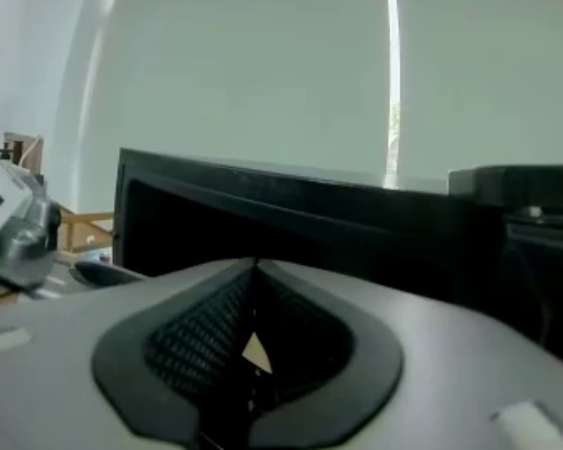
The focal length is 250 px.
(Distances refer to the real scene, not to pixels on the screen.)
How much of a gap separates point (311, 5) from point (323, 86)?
1.388 feet

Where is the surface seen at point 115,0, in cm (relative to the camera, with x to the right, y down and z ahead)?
(-107.6, -135.3, 97.8)

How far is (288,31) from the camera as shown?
3.104ft

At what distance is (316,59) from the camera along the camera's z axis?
0.972 metres

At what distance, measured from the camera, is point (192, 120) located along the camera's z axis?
3.666 feet

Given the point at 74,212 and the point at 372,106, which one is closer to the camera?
the point at 372,106

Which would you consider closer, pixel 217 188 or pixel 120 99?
pixel 217 188

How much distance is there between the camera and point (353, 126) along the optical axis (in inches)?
40.88

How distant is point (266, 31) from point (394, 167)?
34.49 inches

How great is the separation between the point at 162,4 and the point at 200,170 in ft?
4.979

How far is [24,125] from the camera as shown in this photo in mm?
1068

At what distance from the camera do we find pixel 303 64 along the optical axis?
38.81 inches

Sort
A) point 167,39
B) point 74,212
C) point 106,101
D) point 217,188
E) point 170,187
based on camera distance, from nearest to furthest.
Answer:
point 217,188 < point 170,187 < point 167,39 < point 106,101 < point 74,212

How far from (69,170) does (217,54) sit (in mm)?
1144

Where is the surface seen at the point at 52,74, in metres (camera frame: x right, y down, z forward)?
(-1.353, -0.774, 0.958)

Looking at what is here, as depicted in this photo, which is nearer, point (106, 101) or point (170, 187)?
point (170, 187)

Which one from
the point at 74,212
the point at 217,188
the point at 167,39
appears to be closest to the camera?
the point at 217,188

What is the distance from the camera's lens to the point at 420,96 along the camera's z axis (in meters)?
0.963

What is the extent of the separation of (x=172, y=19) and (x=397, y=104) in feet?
4.150

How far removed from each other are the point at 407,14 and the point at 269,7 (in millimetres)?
682

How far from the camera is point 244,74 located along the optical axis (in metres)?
1.028

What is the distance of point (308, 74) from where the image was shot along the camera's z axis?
996mm

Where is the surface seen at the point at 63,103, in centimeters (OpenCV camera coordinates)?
(-124.7, -59.9, 101.8)
